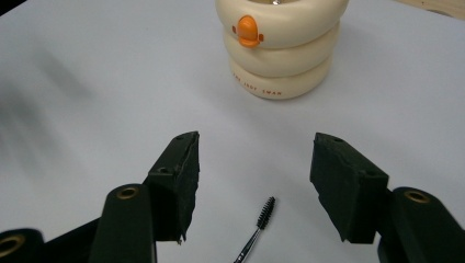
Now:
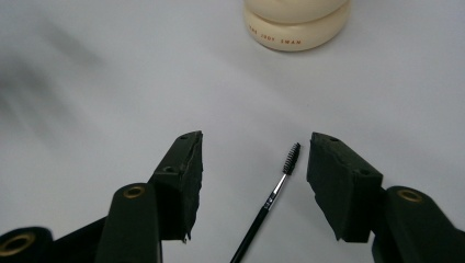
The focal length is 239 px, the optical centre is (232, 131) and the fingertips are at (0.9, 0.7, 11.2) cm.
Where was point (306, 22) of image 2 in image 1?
[288, 76]
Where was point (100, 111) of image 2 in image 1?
[86, 146]
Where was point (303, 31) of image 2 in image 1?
[285, 82]
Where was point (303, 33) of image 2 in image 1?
[285, 84]
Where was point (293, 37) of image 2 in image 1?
[274, 88]
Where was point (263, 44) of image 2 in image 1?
[248, 90]
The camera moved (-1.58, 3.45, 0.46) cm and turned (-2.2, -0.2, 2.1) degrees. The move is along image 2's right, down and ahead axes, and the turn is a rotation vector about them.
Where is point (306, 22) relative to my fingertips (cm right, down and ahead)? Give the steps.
Same point in image 1: (288, 76)
Lens distortion: small
Corrected for the turn = (288, 76) rotated by (2.2, 0.2, -2.1) degrees = (287, 64)
Disparity in y = 64 - 22 = 42 px
Pixels from centre = 64 - 131 = -67 px
Depth = (focal length · move down - pixels from centre · move ahead) / disparity = (239 · 3.45 - (-67) · 0.46) / 42 = (824.55 - (-30.82)) / 42 = 855.37 / 42 = 20.4 cm
Right of the camera = (x - centre x) · depth / focal length = (306 - 232) · 20.4 / 239 = 6.3 cm
Down from the camera = (y - centre y) · depth / focal length = (22 - 131) · 20.4 / 239 = -9.3 cm
Offset = (right, down, depth) - fingertips = (6.3, -9.3, 20.4) - (0.9, 0.7, 11.2) = (5.4, -10.0, 9.2) cm
Between the fingers? no
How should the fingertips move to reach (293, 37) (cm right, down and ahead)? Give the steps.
Same point in image 1: (274, 88)
Lens distortion: small
Corrected for the turn = (274, 88) rotated by (2.2, 0.2, -2.1) degrees = (273, 77)
Disparity in y = 77 - 37 = 40 px
Pixels from centre = 77 - 131 = -54 px
Depth = (focal length · move down - pixels from centre · move ahead) / disparity = (239 · 3.45 - (-54) · 0.46) / 40 = (824.55 - (-24.84)) / 40 = 849.39 / 40 = 21.2 cm
Right of the camera = (x - centre x) · depth / focal length = (293 - 232) · 21.2 / 239 = 5.4 cm
Down from the camera = (y - centre y) · depth / focal length = (37 - 131) · 21.2 / 239 = -8.3 cm
Offset = (right, down, depth) - fingertips = (5.4, -8.3, 21.2) - (0.9, 0.7, 11.2) = (4.5, -9.0, 10.0) cm
Between the fingers? no
